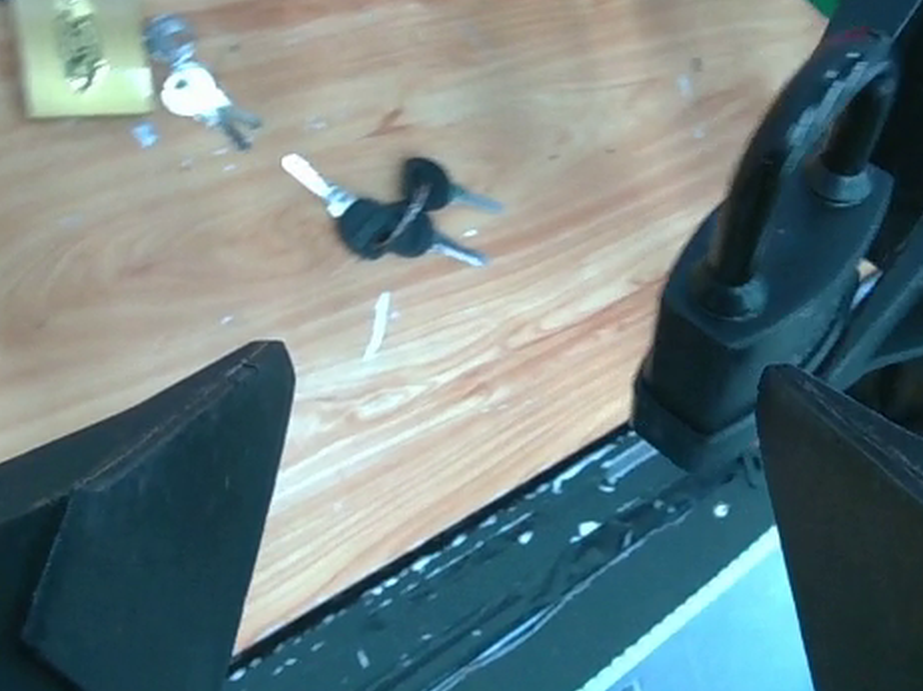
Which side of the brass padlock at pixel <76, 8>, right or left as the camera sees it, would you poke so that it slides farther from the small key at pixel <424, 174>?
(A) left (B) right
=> (B) right
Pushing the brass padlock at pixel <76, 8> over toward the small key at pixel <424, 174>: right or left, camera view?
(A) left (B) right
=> (B) right
